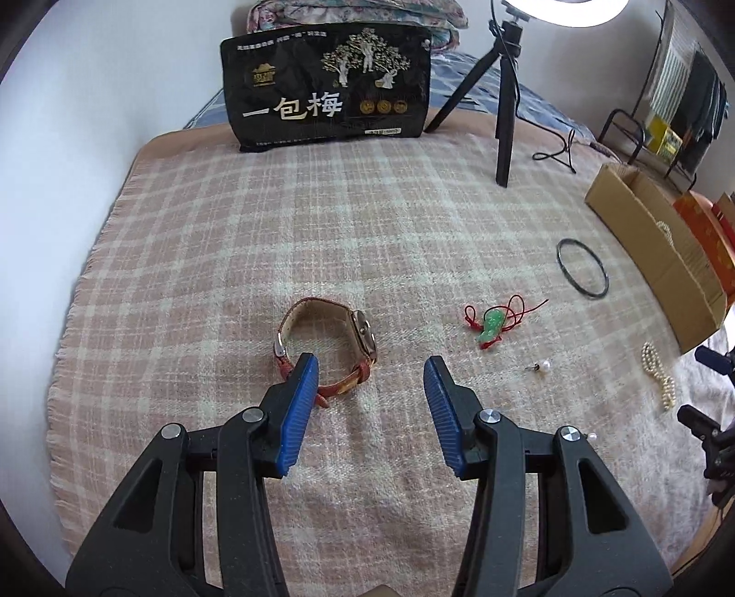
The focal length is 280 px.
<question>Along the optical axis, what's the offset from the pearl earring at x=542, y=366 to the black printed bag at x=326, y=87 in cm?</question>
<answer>Roughly 8.8 cm.</answer>
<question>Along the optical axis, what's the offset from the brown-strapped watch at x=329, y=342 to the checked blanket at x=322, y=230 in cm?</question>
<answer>Roughly 4.9 cm.</answer>
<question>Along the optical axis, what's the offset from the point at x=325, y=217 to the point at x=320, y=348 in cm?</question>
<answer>Roughly -6.0 cm.</answer>
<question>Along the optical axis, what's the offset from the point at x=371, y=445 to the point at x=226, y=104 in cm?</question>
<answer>Roughly 9.4 cm.</answer>
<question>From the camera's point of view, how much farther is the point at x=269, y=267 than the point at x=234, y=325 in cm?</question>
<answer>Just about 2.7 cm.</answer>
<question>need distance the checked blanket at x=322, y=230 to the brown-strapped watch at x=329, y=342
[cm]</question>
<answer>9.4 cm or so.</answer>
